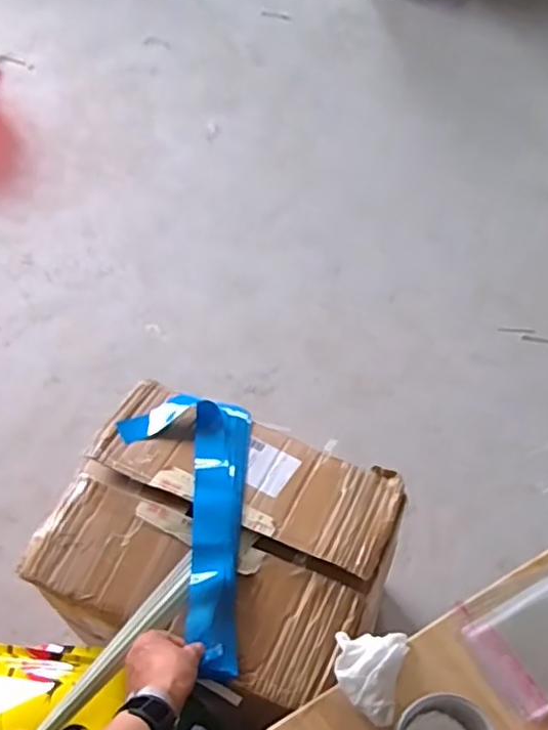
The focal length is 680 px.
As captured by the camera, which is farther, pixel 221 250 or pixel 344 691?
pixel 221 250

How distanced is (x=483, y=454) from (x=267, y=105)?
3.905ft

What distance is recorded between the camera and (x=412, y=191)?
182.2 cm

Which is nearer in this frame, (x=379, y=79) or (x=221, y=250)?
(x=221, y=250)

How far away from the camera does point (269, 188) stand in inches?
71.39

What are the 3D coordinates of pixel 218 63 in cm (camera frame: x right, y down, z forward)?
(-15.8, -78.3, 217.0)

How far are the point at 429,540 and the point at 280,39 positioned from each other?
1579 mm

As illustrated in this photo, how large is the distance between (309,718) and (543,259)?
1.381 m

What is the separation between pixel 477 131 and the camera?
6.648ft

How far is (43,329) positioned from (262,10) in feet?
4.254

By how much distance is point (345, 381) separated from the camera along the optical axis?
1428 mm

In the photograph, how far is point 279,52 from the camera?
2.198m

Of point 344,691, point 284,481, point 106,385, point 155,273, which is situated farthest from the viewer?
point 155,273

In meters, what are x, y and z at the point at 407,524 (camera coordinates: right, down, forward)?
(0.250, 0.307, 1.244)

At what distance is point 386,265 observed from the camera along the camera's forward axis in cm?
165.2

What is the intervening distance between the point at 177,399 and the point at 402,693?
54.1cm

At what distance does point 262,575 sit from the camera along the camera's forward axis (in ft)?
2.692

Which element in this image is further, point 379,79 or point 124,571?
point 379,79

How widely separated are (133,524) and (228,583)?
14.8 centimetres

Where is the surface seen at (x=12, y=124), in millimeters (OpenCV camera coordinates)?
(-683, -583, 1976)

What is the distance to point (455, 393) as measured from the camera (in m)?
1.428

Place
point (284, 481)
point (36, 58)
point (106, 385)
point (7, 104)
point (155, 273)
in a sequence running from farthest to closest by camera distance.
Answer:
point (36, 58), point (7, 104), point (155, 273), point (106, 385), point (284, 481)

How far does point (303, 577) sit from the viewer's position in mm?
818
